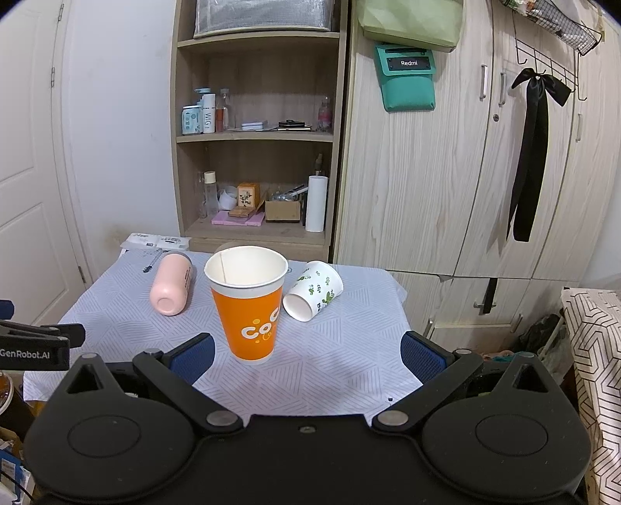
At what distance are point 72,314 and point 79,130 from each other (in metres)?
1.229

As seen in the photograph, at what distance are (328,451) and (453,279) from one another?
0.934m

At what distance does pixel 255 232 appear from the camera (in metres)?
0.912

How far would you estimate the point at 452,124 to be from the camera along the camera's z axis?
0.615 meters

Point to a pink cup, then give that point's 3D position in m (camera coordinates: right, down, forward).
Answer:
(173, 288), at (-0.201, 0.028, 0.404)

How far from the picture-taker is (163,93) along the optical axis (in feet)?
3.097

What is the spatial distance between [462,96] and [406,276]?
0.557m

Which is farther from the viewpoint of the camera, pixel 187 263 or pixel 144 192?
pixel 144 192

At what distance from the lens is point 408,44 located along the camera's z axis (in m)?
0.482

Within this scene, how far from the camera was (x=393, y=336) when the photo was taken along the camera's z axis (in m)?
0.419

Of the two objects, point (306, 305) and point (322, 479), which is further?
point (306, 305)

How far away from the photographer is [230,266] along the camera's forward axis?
336 millimetres

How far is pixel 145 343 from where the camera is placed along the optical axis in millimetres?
367

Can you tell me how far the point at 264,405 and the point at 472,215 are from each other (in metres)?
0.756

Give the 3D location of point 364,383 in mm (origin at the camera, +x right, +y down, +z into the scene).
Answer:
(73, 144, 343)

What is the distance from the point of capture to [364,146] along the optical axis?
672 mm

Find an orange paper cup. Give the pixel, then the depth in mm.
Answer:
[248,307], 298 mm

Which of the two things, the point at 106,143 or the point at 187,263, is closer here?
the point at 187,263

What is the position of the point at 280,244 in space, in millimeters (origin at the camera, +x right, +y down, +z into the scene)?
(-78, -75, 868)
